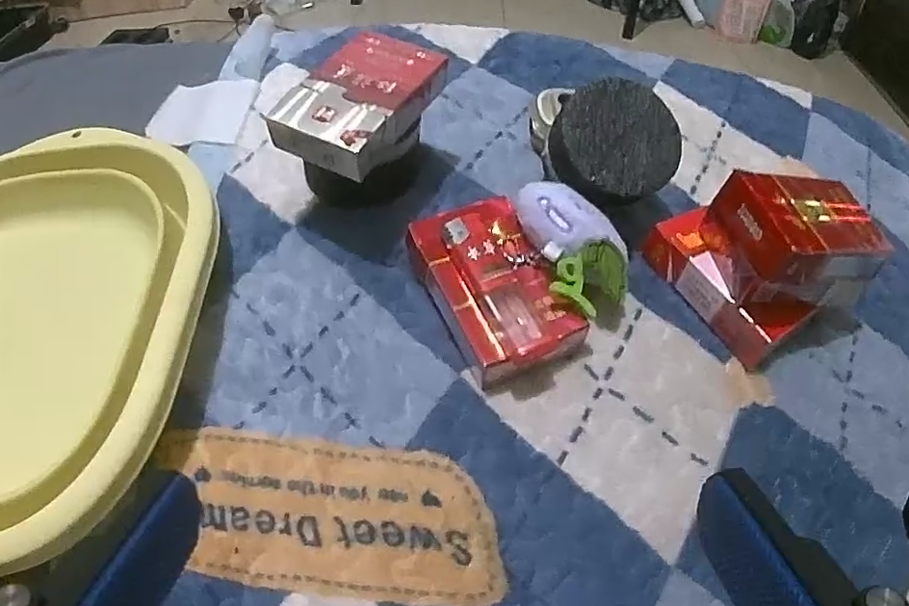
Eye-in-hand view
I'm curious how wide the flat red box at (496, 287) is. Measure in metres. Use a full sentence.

For the flat red box at (496, 287), the width is 0.057m.

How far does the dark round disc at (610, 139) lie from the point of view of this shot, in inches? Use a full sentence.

From where the picture was taken, the dark round disc at (610, 139) is about 11.5in away.

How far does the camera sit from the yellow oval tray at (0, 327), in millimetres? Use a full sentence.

Along the camera's viewing axis, the yellow oval tray at (0, 327) is 273mm out.

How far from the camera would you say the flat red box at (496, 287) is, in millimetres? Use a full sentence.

The flat red box at (496, 287) lies at roughly 276mm from the camera.

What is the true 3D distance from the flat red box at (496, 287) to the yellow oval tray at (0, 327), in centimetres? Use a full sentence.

Measured point to point, the flat red box at (496, 287) and the yellow oval tray at (0, 327) are 28.3cm apart.

